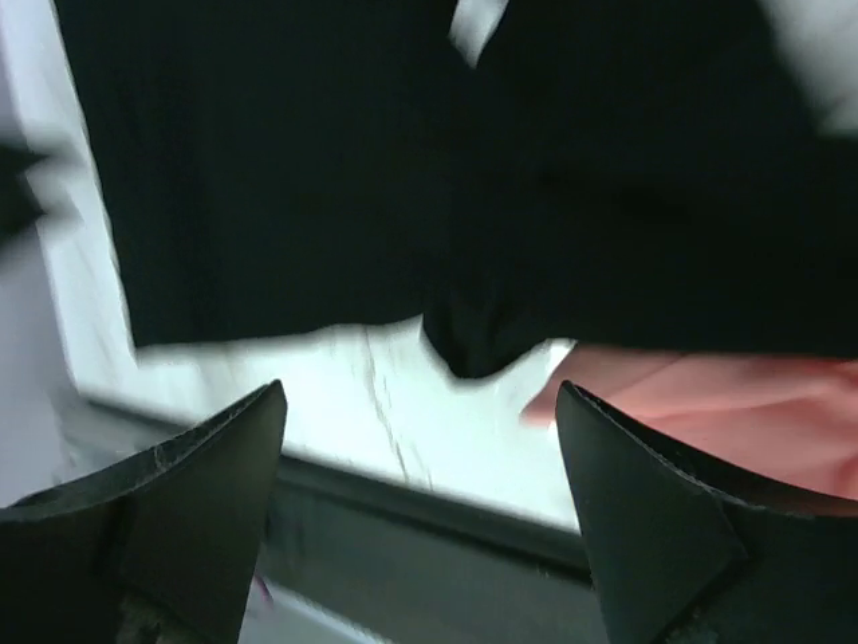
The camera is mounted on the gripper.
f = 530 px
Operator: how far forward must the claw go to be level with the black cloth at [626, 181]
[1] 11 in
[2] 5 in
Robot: [2]
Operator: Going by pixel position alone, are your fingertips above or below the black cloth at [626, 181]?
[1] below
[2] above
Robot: [1]
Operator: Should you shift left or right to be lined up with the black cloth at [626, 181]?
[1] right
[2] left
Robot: [1]
